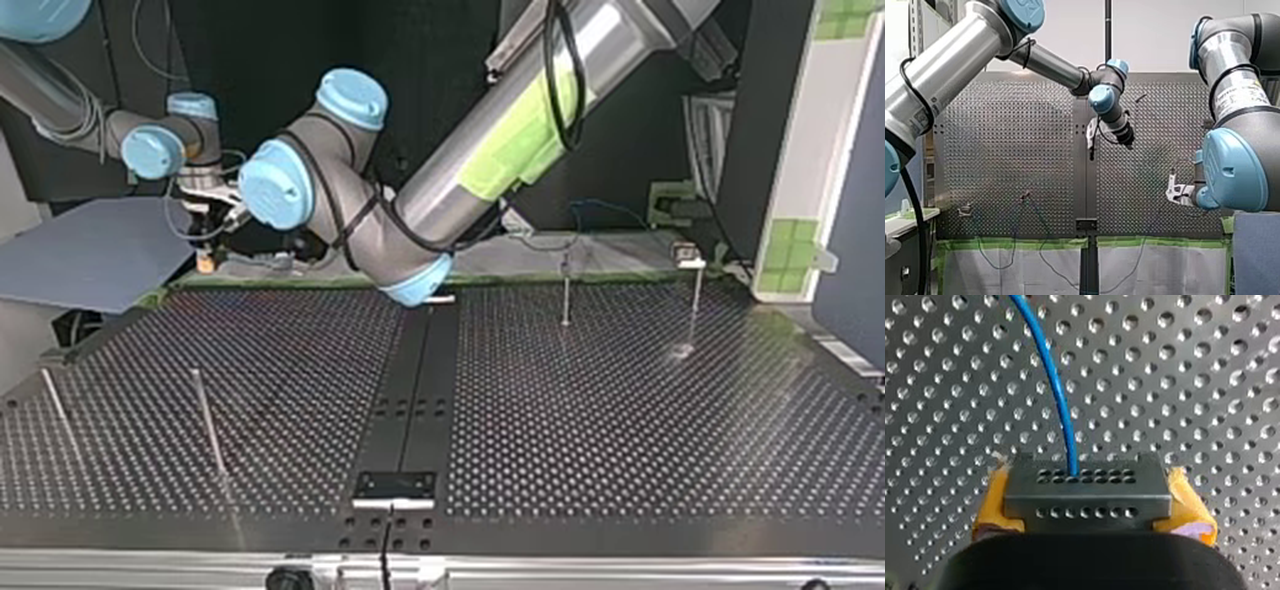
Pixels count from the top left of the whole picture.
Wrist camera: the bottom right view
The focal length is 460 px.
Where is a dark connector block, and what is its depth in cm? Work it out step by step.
Position in the image: (1089, 489)
Endpoints: (1005, 492), (1169, 492)
Size in the image = 1169 - 1005 = 164 px
True size: about 4.0 cm
Distance from the camera = focal length * true size / size in the image = 460 * 4.0 / 164 = 11.2 cm
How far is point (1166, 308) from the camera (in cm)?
25.8
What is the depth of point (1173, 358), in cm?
27.5
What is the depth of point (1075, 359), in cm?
28.6
